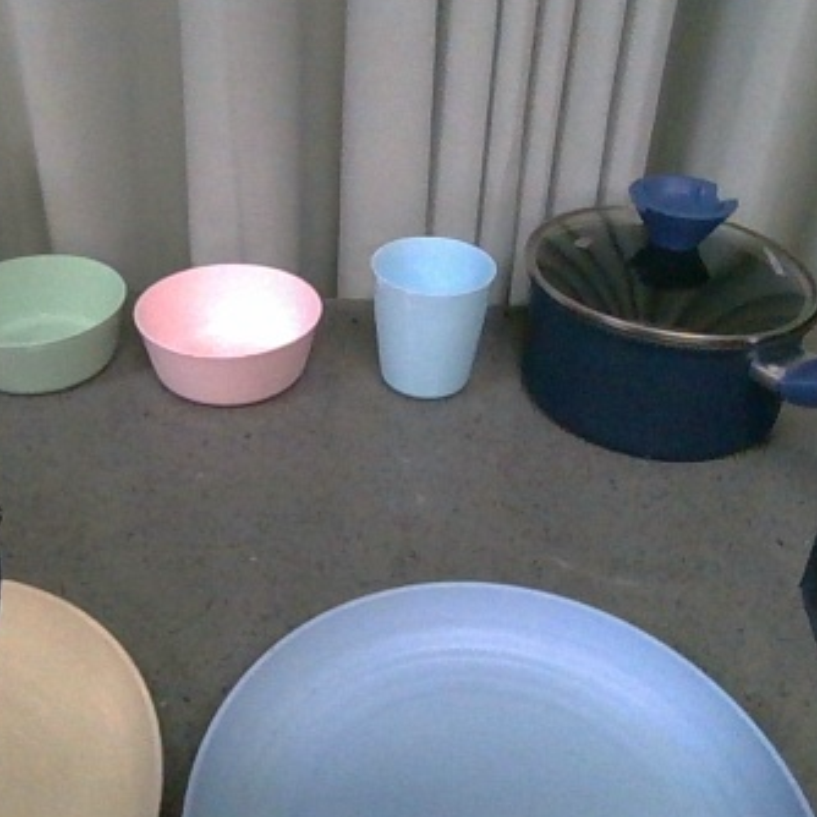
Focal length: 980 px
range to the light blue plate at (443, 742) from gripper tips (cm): 33
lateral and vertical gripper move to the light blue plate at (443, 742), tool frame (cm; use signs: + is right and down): [4, 27]
